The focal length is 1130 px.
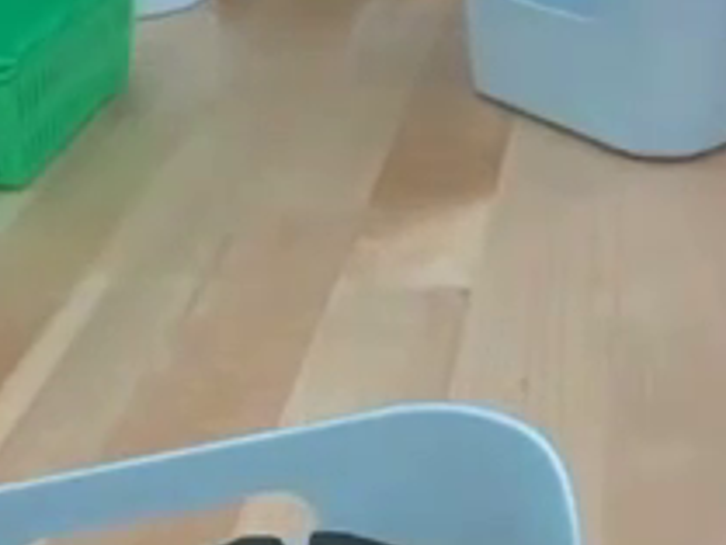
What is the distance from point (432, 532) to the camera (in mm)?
223

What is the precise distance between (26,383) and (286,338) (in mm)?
93

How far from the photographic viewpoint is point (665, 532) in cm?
30.8

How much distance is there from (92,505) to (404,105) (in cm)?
41.5

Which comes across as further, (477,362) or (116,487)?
(477,362)

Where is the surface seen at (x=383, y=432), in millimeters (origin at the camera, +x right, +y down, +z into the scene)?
(3, 30, 214)

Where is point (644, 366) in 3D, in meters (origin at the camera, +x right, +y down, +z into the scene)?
(0.089, 0.031, 0.378)

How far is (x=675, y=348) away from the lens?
386mm

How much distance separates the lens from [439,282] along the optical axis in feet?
1.416

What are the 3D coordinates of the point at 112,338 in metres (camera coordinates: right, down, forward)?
(-0.092, 0.024, 0.403)

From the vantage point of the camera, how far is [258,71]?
0.648m

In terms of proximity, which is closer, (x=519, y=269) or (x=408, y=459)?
(x=408, y=459)

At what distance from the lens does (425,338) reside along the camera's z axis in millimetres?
397

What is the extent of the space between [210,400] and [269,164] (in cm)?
19.4

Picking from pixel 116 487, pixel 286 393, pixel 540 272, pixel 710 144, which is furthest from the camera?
pixel 710 144

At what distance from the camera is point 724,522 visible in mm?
311

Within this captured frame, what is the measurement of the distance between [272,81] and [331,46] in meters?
0.056

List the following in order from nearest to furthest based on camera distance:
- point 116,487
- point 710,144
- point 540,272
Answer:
point 116,487
point 540,272
point 710,144

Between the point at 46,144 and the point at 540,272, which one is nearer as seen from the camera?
the point at 540,272

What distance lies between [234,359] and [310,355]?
26mm

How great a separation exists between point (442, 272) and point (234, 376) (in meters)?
0.100

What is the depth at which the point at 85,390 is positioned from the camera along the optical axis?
373mm

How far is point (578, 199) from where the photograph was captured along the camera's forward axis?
48.7 cm
